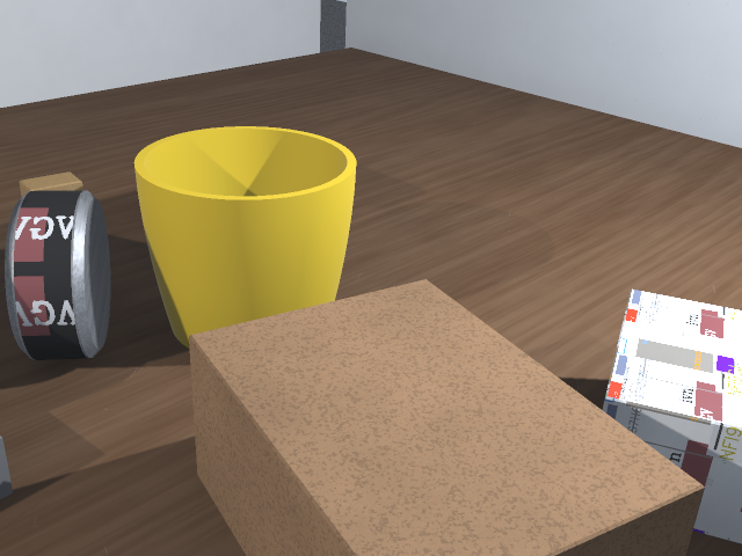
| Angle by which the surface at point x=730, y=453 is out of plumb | 0 deg |
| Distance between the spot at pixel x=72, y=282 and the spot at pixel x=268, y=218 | 0.094 m |
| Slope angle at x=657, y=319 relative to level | 0 deg |
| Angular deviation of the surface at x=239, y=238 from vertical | 4 deg |
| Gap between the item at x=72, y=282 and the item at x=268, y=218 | 0.021 m |
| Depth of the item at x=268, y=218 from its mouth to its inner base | 0.087 m |
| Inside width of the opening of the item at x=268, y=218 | 0.104 m |
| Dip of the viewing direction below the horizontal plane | 27 deg |
